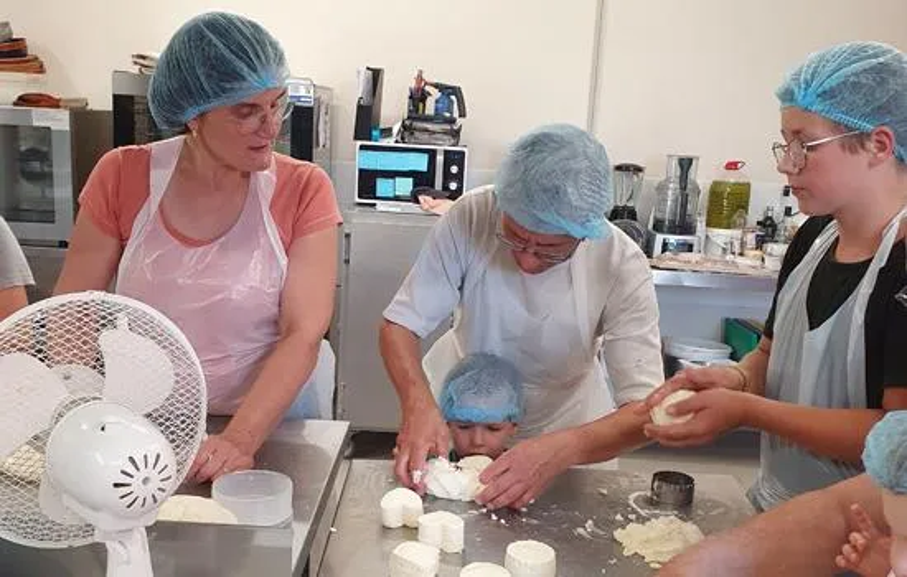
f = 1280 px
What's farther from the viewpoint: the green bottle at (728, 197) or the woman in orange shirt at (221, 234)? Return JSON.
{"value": "green bottle"}
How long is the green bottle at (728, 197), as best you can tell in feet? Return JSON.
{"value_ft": 0.8}
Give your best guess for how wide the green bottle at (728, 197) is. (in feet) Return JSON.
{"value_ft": 0.5}
